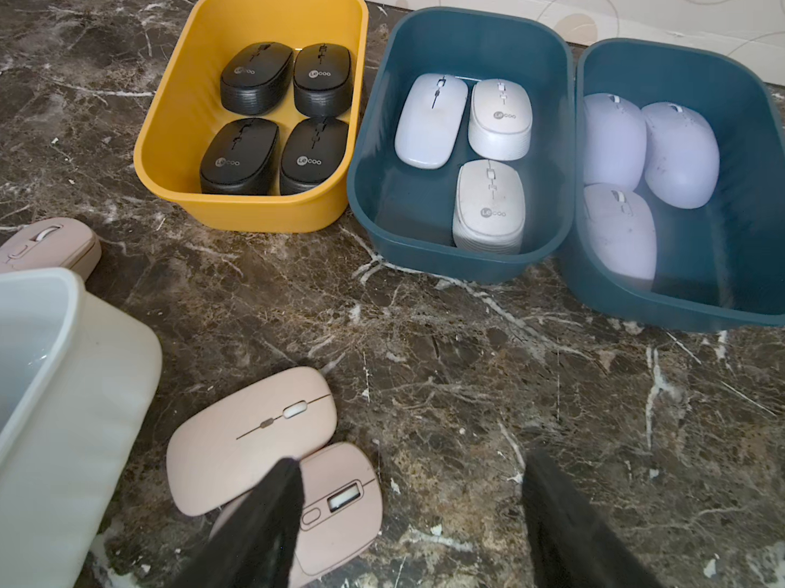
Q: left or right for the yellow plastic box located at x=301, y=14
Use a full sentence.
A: Horizontally, the yellow plastic box located at x=301, y=14 is offset from the gripper to the left.
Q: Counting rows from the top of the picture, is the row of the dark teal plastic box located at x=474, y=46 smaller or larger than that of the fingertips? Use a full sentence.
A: The row number is smaller for the dark teal plastic box located at x=474, y=46.
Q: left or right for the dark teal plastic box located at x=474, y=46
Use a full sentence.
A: Horizontally, the dark teal plastic box located at x=474, y=46 is offset from the gripper to the right.
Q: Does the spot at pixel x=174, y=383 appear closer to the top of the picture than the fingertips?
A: Yes.
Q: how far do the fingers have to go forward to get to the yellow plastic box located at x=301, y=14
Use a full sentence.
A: In the pointing direction, the distance still to close between the jaws and the yellow plastic box located at x=301, y=14 is 15.1 inches.
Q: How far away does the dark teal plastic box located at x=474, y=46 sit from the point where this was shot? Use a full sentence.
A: Relative to the camera, the dark teal plastic box located at x=474, y=46 sits at a depth of 14.3 inches.
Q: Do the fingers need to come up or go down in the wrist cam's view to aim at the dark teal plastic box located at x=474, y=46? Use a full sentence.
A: Aiming the end effector at the dark teal plastic box located at x=474, y=46 requires, in the camera image, a move up.
